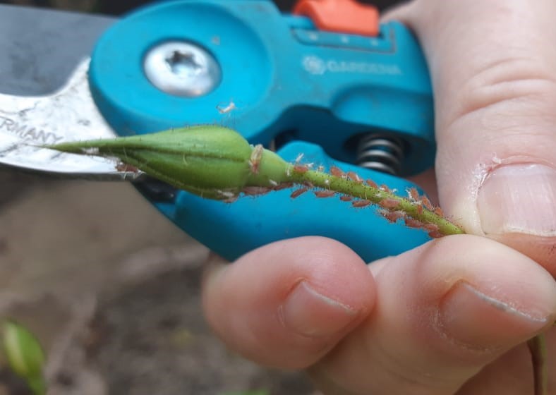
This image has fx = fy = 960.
How far is the green stem @ (372, 196) from me, looking through this camera? around 13.3 centimetres
How much is the width of the green flower bud @ (193, 159)? around 0.9 centimetres
Compare the depth of the spring coil and the green flower bud @ (193, 159). Which is farther? the spring coil
Estimate the actual length of the silver pivot screw @ (182, 69). around 1.5 centimetres
In three-dimensional space, how far apart are the spring coil @ (380, 153) and the green flower bud @ (193, 159)? around 6.1 centimetres
